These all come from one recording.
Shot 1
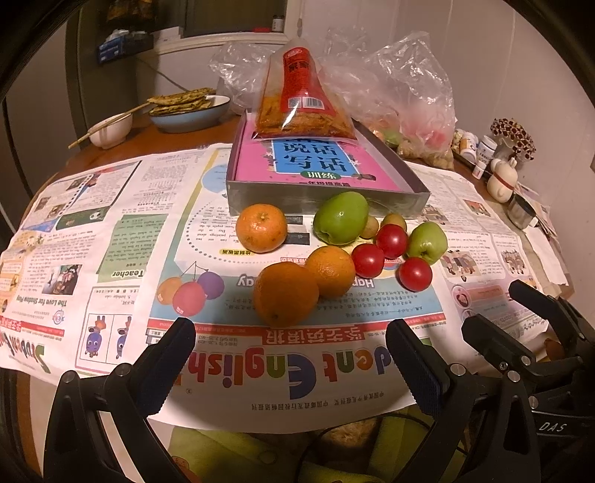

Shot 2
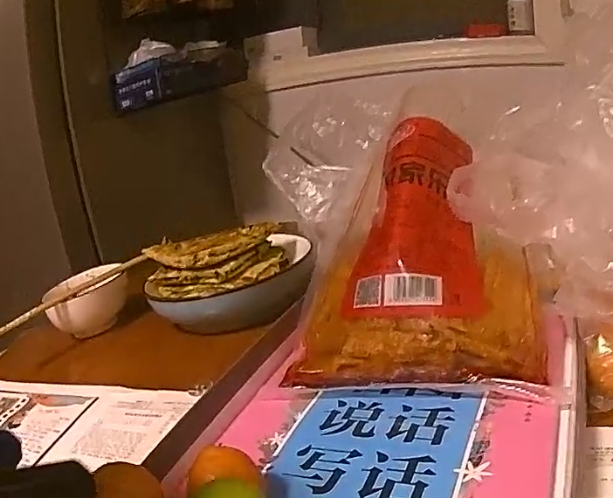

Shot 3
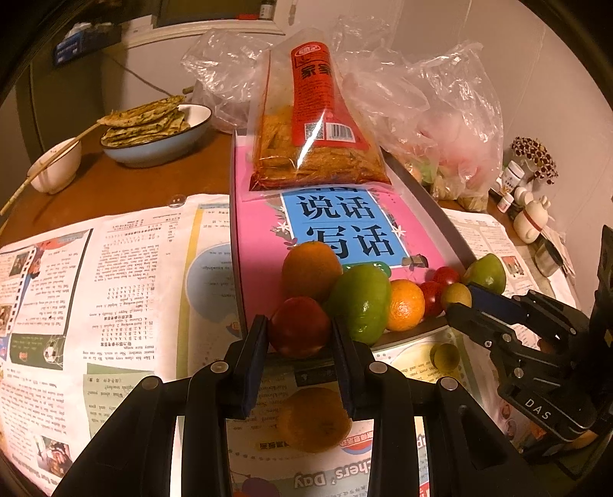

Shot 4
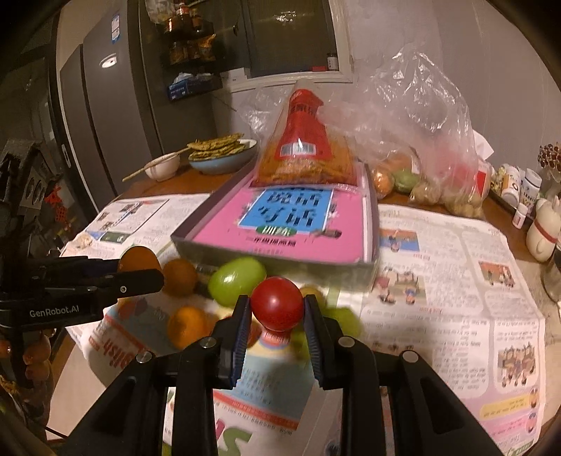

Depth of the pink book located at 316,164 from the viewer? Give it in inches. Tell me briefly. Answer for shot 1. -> Somewhere near 11.6 inches.
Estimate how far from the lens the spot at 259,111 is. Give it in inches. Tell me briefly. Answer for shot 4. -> Estimated at 18.6 inches.
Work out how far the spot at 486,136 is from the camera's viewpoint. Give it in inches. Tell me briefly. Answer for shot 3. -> Roughly 8.6 inches from the viewpoint.
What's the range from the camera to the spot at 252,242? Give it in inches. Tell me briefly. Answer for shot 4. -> 10.0 inches, roughly.
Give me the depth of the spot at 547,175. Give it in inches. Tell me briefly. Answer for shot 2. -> I'd estimate 12.8 inches.
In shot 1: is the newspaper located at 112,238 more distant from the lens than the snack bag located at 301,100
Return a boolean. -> false
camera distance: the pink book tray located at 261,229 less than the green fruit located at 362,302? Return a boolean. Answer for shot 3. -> false
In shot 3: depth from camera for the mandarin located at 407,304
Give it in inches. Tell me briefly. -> Roughly 5.9 inches.
